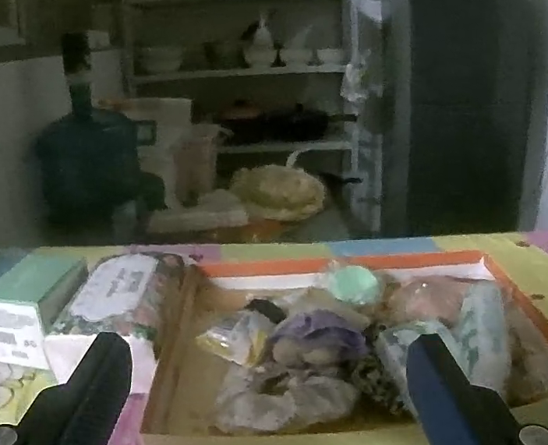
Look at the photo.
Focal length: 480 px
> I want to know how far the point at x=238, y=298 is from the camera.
~0.46 meters
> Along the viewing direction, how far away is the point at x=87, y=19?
~1.74 meters
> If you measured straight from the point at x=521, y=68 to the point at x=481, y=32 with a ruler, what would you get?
~0.27 meters
